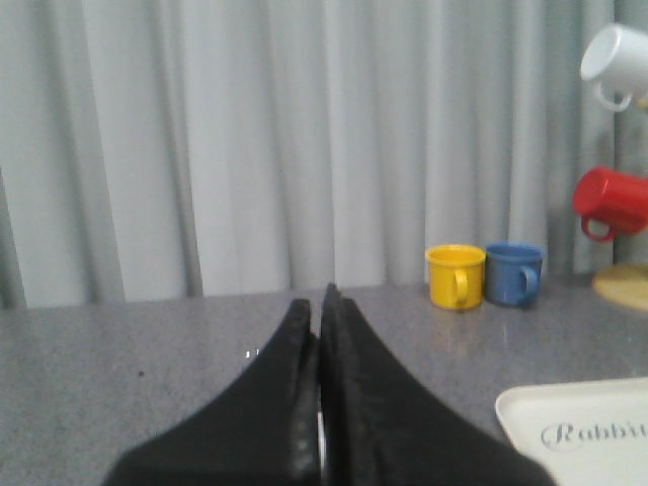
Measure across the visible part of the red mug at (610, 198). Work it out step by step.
Actual span ~ 9.1 cm
Edge pixels: (610, 169), (610, 239)
Span in pixels = 239 - 169 = 70 px
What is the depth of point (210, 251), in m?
0.716
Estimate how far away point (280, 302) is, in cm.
69.5
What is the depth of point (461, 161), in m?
0.698
